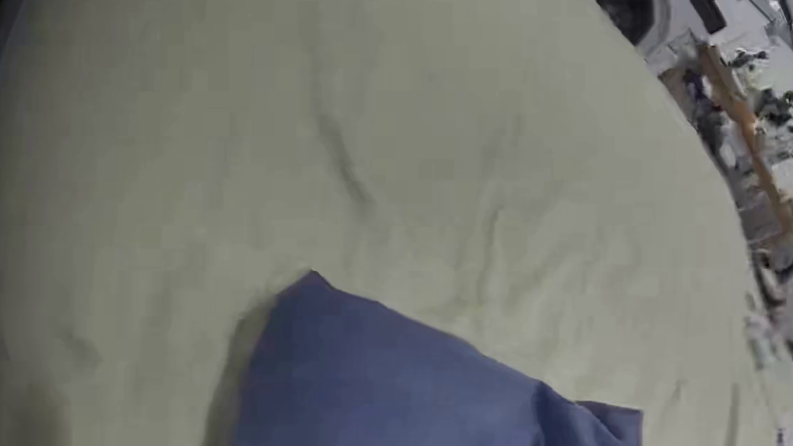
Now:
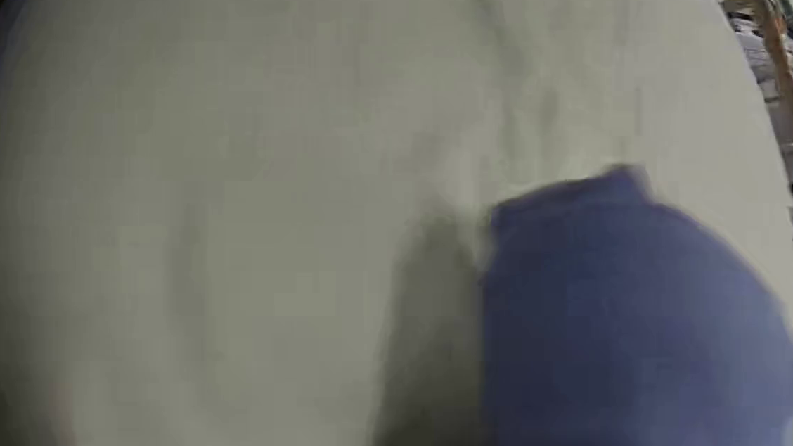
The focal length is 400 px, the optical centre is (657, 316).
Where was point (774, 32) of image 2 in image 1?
[743, 122]
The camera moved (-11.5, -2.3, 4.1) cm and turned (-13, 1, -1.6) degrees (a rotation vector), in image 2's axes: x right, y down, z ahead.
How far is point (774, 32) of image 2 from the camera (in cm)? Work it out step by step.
Match in image 1: (743, 122)
Lens distortion: too large to triangulate
Depth: about 139.5 cm
